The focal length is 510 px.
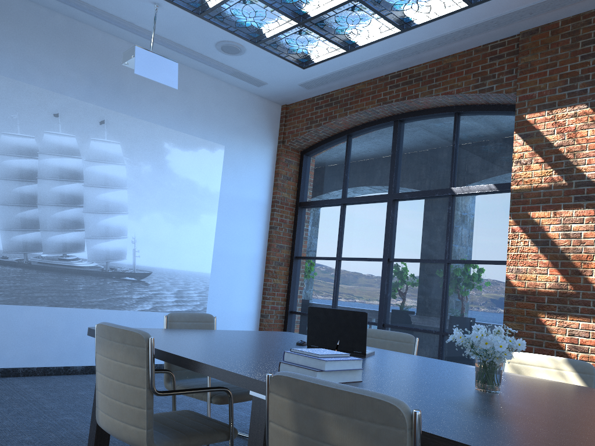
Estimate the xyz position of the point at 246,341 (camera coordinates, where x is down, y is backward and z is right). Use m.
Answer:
(0.66, -3.44, -0.34)

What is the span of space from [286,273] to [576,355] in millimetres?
4316

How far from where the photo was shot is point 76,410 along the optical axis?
4346 mm

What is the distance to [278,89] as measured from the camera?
7.31 m

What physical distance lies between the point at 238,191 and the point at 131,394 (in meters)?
5.14

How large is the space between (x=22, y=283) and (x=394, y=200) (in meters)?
4.46

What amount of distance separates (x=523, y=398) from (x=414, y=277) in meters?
4.14

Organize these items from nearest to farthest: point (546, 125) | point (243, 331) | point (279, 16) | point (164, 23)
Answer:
point (243, 331) → point (546, 125) → point (279, 16) → point (164, 23)

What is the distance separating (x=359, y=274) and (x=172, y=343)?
169 inches

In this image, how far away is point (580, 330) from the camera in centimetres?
444

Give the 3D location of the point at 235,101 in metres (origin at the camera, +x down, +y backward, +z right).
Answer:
(-2.03, -7.36, -0.88)

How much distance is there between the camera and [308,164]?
804 cm

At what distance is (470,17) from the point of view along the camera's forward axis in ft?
16.6

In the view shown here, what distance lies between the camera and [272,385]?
1.65 metres

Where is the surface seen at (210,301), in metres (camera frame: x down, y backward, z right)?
(0.79, -7.05, -1.20)

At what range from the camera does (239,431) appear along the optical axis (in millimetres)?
4184

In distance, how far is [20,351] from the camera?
5.46m

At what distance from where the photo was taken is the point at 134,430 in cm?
245

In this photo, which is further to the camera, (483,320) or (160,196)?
(160,196)

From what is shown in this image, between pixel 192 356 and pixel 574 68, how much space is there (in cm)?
439

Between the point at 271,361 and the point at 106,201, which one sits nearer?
the point at 271,361

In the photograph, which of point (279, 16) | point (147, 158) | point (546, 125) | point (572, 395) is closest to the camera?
point (572, 395)

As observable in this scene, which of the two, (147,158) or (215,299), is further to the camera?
(215,299)
